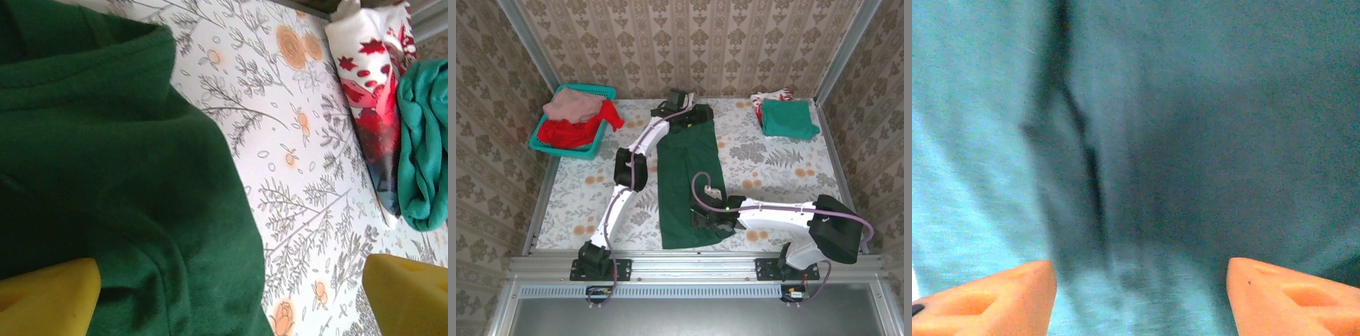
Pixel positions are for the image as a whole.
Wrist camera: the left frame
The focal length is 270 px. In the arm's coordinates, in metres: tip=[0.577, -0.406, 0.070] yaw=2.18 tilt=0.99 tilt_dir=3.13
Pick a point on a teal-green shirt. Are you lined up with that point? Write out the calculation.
Teal-green shirt: pixel (423, 154)
Where the gripper would land if lowered straight down: (190, 265)
Gap right in the image ≈ 0.229 m
Gap up in the image ≈ 0.089 m
Image right, in the arm's axes = (cos(yaw), sin(yaw)) = (cos(2.18), sin(2.18)) = (-0.572, 0.820)
Image up, in the arm's axes = (-sin(yaw), cos(yaw)) = (-0.820, -0.572)
Move = gap right · image right + gap up · image up = 0.229 · (-0.572, 0.820) + 0.089 · (-0.820, -0.572) = (-0.204, 0.137) m
New position = tip + move = (0.577, -0.406) + (-0.204, 0.137) = (0.373, -0.269) m
Distance to move = √((-0.204)² + 0.137²) = 0.246 m
Lined up (within 0.02 m)? 0.246 ≥ 0.02, so no
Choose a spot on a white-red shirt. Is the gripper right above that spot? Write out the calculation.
White-red shirt: pixel (371, 105)
Where the gripper would land if lowered straight down: (190, 265)
Gap right in the image ≈ 0.188 m
Gap up in the image ≈ 0.136 m
Image right, in the arm's axes = (cos(yaw), sin(yaw)) = (cos(2.18), sin(2.18)) = (-0.572, 0.820)
Image up, in the arm's axes = (-sin(yaw), cos(yaw)) = (-0.820, -0.572)
Move = gap right · image right + gap up · image up = 0.188 · (-0.572, 0.820) + 0.136 · (-0.820, -0.572) = (-0.219, 0.076) m
New position = tip + move = (0.577, -0.406) + (-0.219, 0.076) = (0.358, -0.330) m
Distance to move = √((-0.219)² + 0.076²) = 0.232 m
Lined up (within 0.02 m)? 0.232 ≥ 0.02, so no
